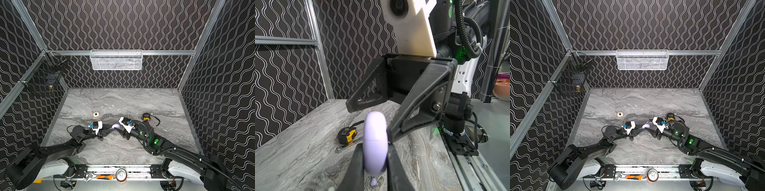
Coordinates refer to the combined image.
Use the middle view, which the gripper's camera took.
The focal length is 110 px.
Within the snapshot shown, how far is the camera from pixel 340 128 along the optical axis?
1.630 feet

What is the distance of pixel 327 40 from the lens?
71.9 cm

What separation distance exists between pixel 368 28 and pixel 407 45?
0.599m

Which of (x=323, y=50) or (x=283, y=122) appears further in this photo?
(x=323, y=50)

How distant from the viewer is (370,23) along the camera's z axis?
612mm

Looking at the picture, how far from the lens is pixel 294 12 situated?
1.884 feet

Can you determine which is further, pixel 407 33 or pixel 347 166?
pixel 347 166

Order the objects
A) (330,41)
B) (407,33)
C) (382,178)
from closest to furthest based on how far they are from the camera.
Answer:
(407,33)
(382,178)
(330,41)

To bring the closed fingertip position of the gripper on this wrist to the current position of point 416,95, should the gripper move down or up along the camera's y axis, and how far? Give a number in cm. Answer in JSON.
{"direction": "up", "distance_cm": 4.6}

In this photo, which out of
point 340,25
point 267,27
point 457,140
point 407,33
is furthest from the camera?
point 340,25

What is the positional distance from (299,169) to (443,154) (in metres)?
0.451

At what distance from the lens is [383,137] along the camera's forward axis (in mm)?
82

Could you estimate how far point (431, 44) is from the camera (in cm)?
11.6

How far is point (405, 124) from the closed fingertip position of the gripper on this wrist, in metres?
0.035

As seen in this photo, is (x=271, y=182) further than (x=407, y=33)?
Yes

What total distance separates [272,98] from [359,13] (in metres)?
0.624

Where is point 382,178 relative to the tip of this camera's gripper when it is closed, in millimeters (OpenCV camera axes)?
(4, 163, 206)

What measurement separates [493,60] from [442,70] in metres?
0.670

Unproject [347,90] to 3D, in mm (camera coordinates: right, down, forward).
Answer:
(-278, -36, 834)

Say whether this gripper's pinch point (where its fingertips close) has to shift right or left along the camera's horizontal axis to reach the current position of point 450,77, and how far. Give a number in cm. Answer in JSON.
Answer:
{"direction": "right", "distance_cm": 7.1}

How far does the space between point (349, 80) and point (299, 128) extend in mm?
413

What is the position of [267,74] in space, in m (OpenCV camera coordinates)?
(-0.546, -0.094, 0.472)

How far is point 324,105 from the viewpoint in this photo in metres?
0.715

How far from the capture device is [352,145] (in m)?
0.406

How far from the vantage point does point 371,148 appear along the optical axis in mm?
77

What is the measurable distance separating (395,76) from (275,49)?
0.684 metres

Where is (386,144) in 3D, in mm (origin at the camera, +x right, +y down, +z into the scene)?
(3, 34, 82)
